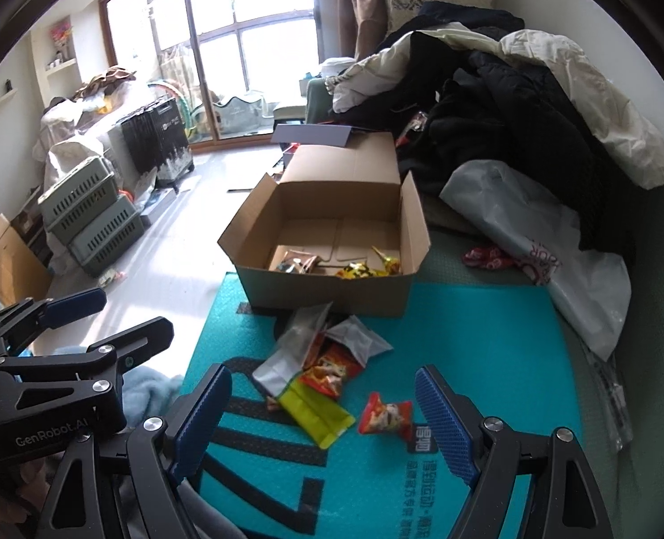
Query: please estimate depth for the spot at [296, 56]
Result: 2186 millimeters
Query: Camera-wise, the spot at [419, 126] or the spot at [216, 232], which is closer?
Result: the spot at [419, 126]
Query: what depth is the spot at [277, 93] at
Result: 2510 millimeters
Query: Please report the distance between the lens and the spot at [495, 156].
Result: 376 millimeters
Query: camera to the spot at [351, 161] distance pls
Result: 536 millimeters
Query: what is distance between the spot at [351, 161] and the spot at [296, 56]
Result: 2612 millimeters
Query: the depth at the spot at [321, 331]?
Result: 337 millimeters
